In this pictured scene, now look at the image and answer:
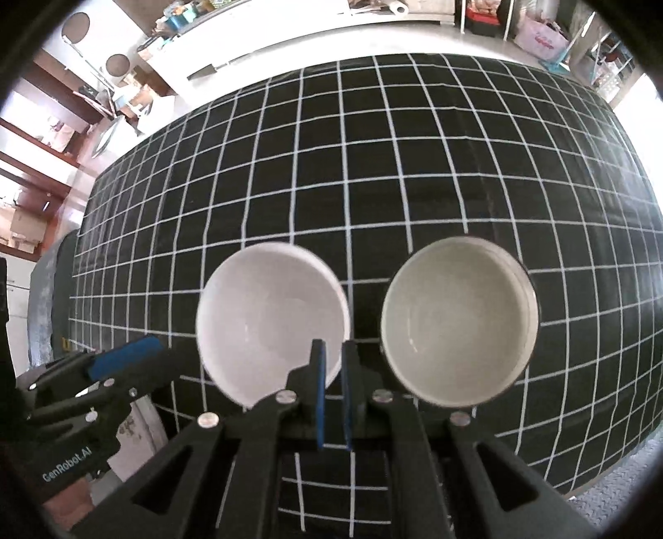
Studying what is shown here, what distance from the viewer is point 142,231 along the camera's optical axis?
28.0 centimetres

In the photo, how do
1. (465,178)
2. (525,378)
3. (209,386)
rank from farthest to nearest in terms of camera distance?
1. (209,386)
2. (465,178)
3. (525,378)

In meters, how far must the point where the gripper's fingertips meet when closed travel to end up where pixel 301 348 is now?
0.076

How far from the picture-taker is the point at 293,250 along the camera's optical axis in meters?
0.157

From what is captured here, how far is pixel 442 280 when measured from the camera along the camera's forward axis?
0.477 feet

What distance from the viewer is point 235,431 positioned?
66mm

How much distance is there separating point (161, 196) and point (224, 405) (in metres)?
0.284

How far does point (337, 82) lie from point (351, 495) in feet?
1.490

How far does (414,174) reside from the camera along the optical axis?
209 millimetres

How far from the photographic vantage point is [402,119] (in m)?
0.220

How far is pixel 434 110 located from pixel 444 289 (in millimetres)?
208

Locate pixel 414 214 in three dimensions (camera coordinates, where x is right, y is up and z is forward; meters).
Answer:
(0.070, 0.057, 0.203)

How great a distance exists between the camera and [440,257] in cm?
14.3

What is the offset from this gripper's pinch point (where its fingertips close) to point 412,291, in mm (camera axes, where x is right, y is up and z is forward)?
(46, 31, 16)

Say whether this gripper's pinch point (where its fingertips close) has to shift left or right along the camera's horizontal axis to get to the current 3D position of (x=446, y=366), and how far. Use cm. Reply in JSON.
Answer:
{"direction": "right", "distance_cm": 6.8}

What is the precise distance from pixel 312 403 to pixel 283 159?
0.240 metres

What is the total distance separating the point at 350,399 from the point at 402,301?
79 mm

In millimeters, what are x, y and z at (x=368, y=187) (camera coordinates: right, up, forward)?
(32, 84, 216)

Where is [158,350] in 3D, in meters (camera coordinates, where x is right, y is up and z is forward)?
(-0.104, -0.041, 0.121)

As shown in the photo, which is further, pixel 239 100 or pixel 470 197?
pixel 239 100

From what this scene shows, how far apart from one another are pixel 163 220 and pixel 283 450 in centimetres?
32.0

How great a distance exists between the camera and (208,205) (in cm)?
25.5

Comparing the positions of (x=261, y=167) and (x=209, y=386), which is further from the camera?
(x=261, y=167)

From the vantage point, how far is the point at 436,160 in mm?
206

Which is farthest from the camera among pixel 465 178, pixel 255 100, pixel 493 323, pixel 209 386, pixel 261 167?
pixel 255 100

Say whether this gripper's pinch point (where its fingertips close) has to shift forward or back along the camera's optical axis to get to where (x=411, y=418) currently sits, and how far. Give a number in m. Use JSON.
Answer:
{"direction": "back", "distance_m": 0.062}

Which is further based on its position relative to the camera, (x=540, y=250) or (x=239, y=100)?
(x=239, y=100)
